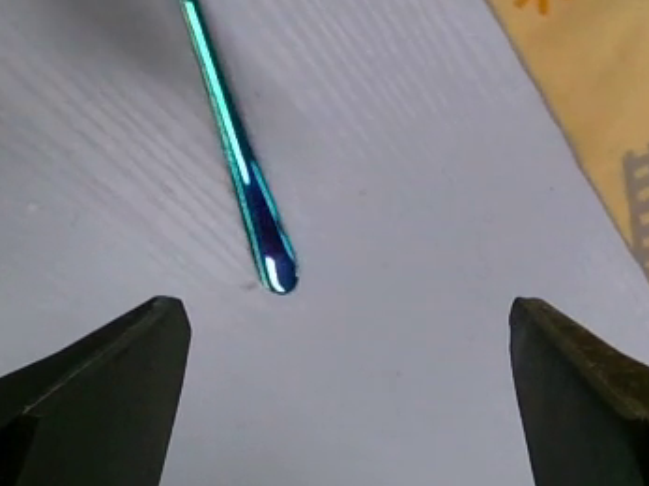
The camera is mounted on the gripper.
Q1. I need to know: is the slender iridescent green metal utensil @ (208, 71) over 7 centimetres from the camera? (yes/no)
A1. yes

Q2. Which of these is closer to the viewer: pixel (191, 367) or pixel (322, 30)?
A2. pixel (322, 30)

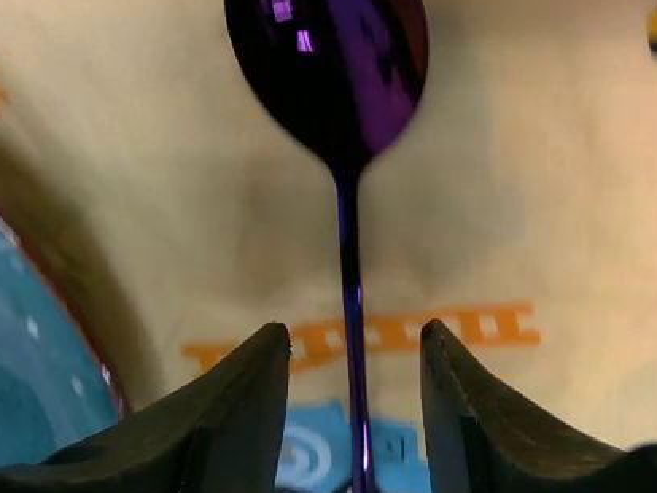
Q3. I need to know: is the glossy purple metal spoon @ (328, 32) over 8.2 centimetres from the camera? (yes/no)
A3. yes

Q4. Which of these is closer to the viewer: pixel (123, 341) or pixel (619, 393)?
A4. pixel (619, 393)

